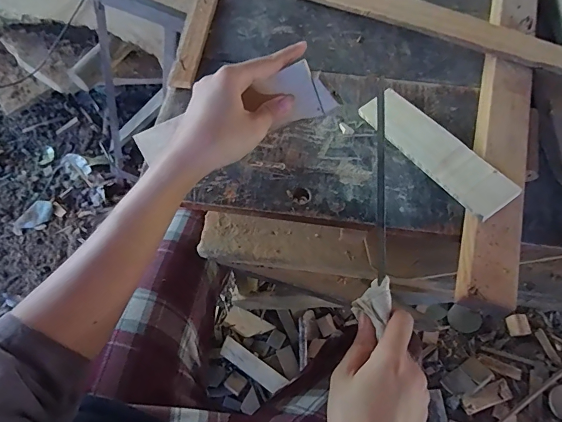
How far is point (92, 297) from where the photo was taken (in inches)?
12.50

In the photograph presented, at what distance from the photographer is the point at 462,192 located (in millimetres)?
390

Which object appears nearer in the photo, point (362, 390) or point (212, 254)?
point (362, 390)

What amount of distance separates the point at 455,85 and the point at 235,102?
31.6cm

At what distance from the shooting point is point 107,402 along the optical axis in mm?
435

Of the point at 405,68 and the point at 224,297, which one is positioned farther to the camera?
the point at 224,297

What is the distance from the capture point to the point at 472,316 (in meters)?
1.074

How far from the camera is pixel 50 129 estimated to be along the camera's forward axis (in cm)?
137.1

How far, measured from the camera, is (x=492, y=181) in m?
0.389

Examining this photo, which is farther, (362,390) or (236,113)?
(236,113)

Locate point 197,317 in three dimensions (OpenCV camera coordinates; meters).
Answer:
(-0.115, 0.149, 0.539)

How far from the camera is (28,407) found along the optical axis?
0.296m

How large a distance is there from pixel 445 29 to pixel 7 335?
0.552m

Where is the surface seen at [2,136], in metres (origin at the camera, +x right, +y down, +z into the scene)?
(-0.953, -0.254, 1.371)

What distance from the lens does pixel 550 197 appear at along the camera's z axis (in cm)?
42.7

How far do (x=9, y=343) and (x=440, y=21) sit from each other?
1.843 feet

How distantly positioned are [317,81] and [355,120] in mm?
144

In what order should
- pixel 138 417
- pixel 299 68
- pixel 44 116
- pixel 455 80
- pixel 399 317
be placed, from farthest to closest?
1. pixel 44 116
2. pixel 455 80
3. pixel 138 417
4. pixel 299 68
5. pixel 399 317

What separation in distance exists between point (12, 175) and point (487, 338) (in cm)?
154.4

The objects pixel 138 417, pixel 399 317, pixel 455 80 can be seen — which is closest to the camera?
pixel 399 317

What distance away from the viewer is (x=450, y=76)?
50.2 cm

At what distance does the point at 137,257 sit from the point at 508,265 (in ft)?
1.101

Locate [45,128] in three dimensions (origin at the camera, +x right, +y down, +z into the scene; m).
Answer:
(-0.808, -0.282, 1.374)
